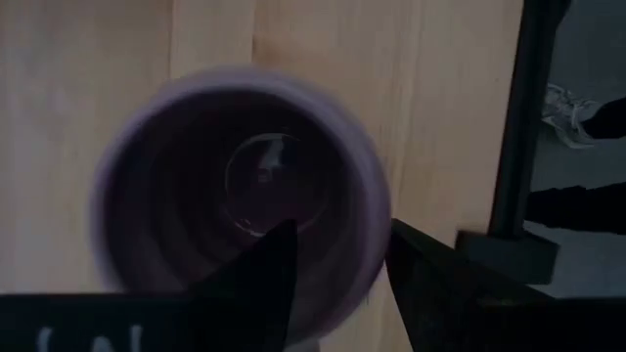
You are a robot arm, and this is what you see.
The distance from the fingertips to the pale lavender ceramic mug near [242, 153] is 7.9 centimeters.
